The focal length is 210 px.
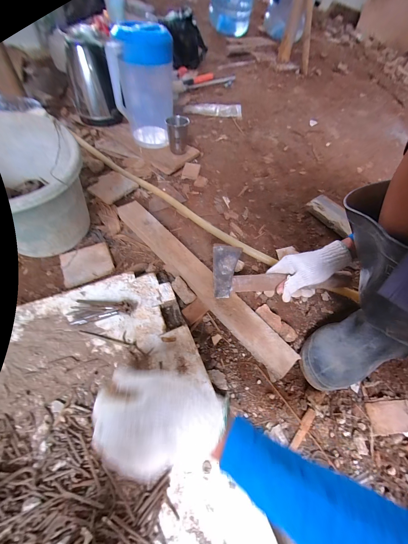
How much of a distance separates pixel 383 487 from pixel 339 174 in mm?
784

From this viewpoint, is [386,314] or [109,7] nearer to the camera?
[386,314]

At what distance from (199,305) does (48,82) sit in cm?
136.3

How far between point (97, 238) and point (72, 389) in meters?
0.344

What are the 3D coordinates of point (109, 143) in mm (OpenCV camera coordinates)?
(-332, -449, 718)

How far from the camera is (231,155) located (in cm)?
71.4

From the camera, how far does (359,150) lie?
75.9 cm

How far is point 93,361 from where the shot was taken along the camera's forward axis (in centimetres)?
33.9

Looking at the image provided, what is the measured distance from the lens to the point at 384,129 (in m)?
0.839

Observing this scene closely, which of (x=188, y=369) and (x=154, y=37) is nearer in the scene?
(x=188, y=369)

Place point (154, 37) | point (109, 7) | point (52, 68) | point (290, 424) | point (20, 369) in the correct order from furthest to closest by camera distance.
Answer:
point (109, 7)
point (52, 68)
point (154, 37)
point (290, 424)
point (20, 369)

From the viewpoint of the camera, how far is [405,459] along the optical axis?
35.4cm

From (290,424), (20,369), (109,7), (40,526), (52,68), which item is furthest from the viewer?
(109,7)

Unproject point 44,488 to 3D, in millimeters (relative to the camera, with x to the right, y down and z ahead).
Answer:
(-199, 271, 257)

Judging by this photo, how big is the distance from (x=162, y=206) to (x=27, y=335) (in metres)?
0.433

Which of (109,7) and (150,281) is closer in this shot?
(150,281)

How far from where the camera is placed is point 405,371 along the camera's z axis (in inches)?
16.42

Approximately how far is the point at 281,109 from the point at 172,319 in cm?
96.1

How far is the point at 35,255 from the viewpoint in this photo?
1.546ft

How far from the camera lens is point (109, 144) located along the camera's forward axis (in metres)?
0.716

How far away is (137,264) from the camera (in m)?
0.489

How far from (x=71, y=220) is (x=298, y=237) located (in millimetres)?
552

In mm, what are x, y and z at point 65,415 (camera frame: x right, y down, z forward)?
(-198, 205, 295)
